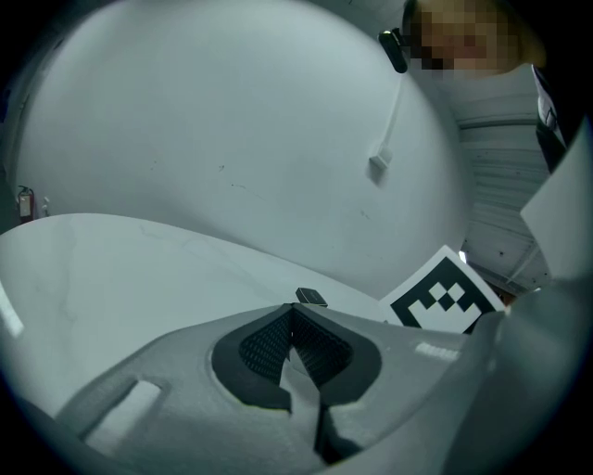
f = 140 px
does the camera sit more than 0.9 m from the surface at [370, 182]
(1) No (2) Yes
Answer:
(1) No
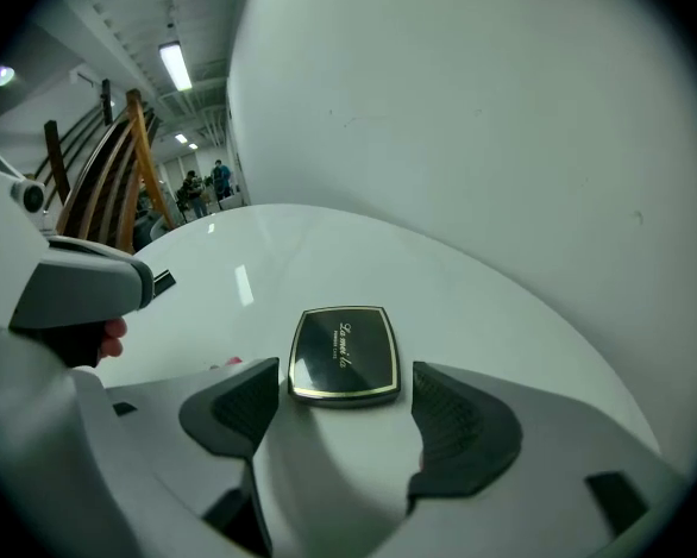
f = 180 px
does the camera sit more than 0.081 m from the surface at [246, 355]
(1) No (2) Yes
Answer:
(2) Yes
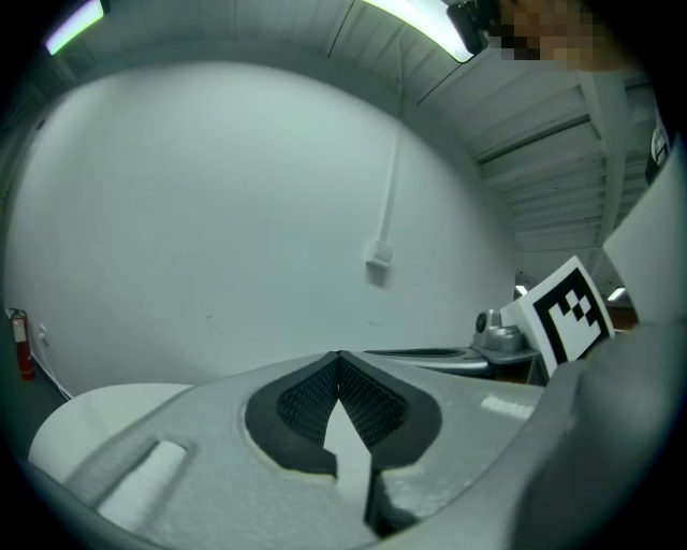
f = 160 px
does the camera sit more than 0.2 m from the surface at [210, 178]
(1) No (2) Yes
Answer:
(2) Yes
